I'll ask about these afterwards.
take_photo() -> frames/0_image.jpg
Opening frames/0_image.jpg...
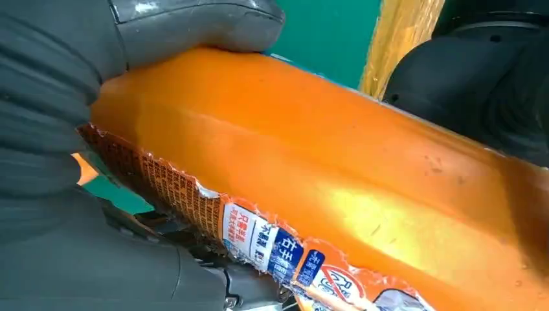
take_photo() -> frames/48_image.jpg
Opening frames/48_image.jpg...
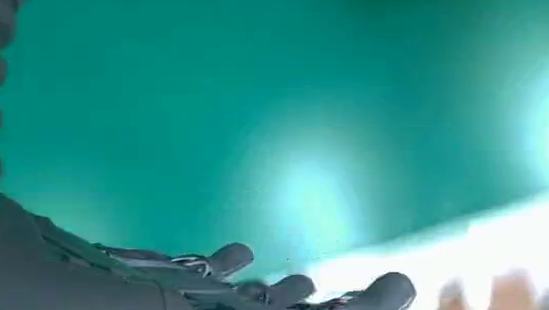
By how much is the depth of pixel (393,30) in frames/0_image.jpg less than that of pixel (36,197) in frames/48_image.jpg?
7.9 cm
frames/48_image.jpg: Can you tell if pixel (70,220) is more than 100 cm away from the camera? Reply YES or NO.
NO
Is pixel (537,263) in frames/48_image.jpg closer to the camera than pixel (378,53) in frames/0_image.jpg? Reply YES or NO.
NO
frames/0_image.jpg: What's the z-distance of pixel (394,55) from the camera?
43.0 cm
